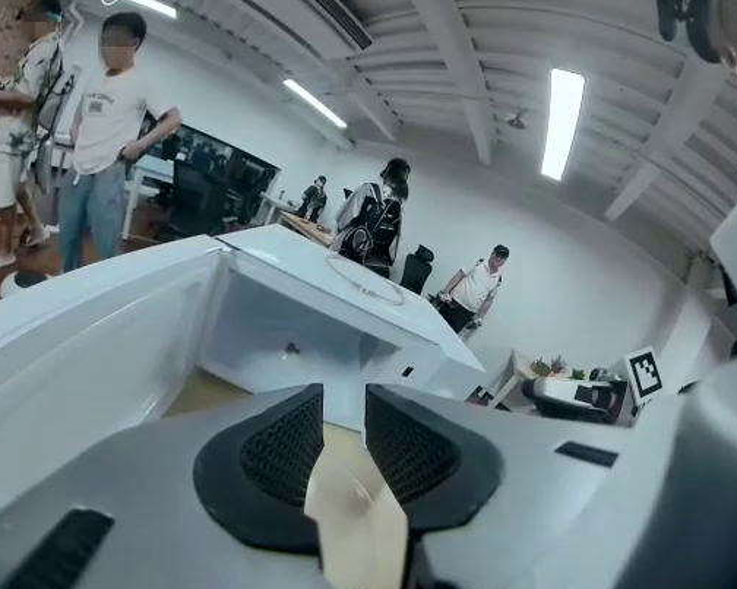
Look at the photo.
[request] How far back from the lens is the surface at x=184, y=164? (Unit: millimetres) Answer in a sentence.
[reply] In this image, the depth of the surface at x=184, y=164 is roughly 1113 millimetres.
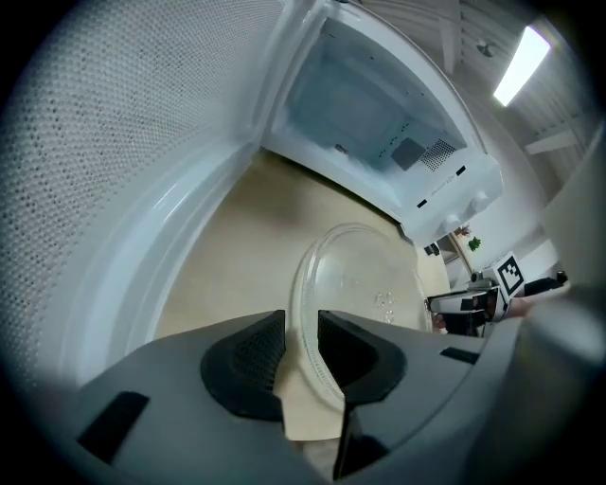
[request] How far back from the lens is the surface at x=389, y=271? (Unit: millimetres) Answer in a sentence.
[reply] In this image, the depth of the surface at x=389, y=271 is roughly 214 millimetres.
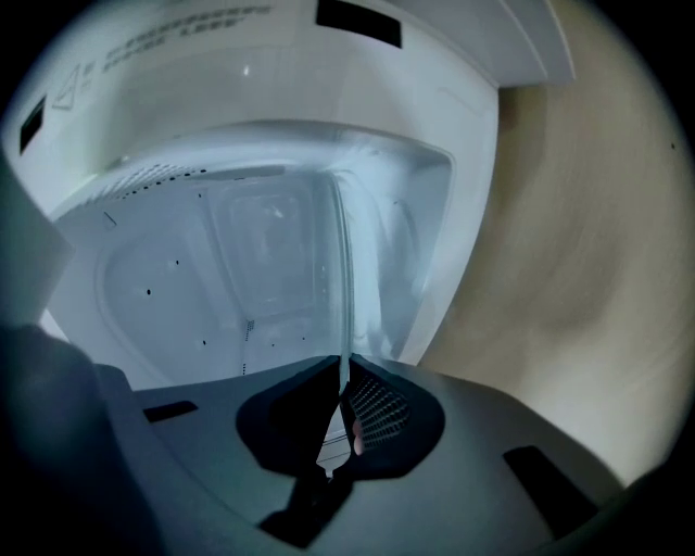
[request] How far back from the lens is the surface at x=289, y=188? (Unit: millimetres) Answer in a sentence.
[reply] In this image, the depth of the surface at x=289, y=188 is roughly 212 millimetres.
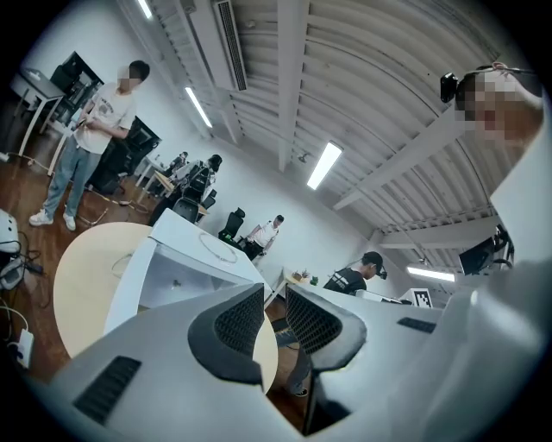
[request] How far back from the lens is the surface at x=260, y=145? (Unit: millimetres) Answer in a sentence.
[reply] In this image, the depth of the surface at x=260, y=145 is roughly 3436 millimetres.
